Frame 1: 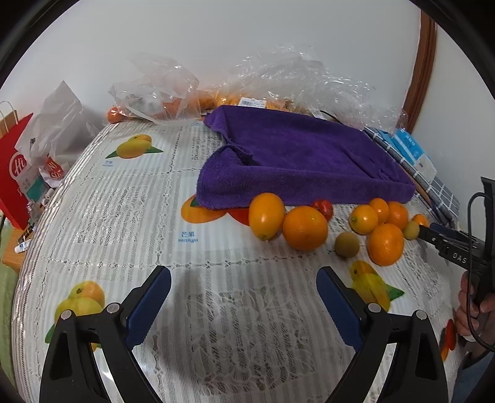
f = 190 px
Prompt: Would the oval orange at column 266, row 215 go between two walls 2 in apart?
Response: yes

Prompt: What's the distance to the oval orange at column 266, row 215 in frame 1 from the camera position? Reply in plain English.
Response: Around 6.0 in.

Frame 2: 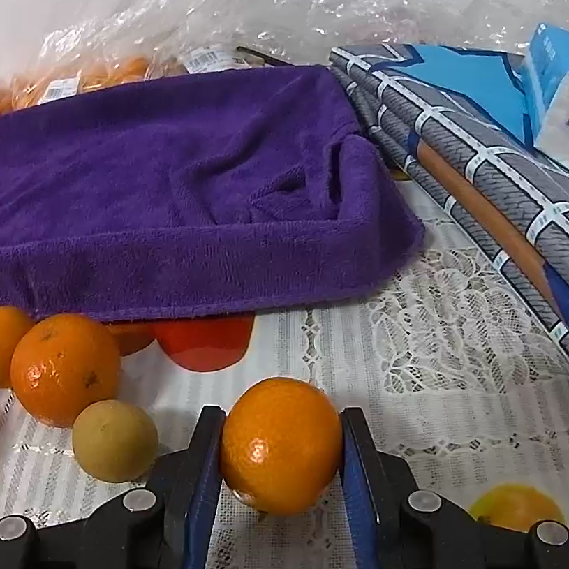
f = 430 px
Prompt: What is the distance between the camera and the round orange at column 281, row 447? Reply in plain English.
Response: I'd estimate 3.8 in.

